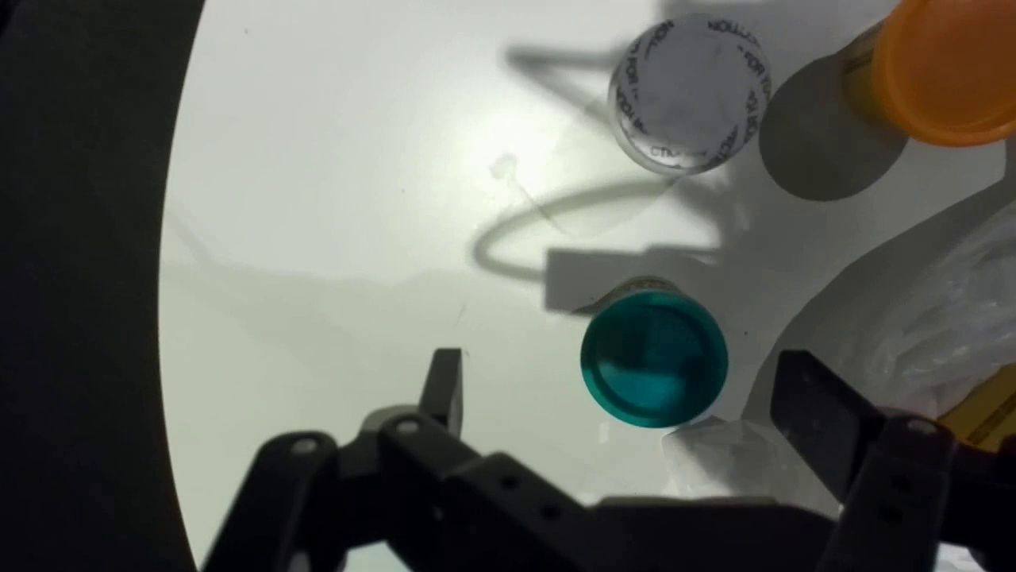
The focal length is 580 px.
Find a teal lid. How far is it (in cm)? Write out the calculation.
Pixel: (654, 346)
Opposite edges: (580, 359), (727, 359)
Apparent span = 727 - 580 = 147 px
True span: about 5.1 cm
Depth = focal length * true span / apparent span = 580 * 5.1 / 147 = 20.1 cm
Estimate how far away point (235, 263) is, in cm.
29.5
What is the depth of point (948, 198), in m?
0.226
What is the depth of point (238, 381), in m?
0.314
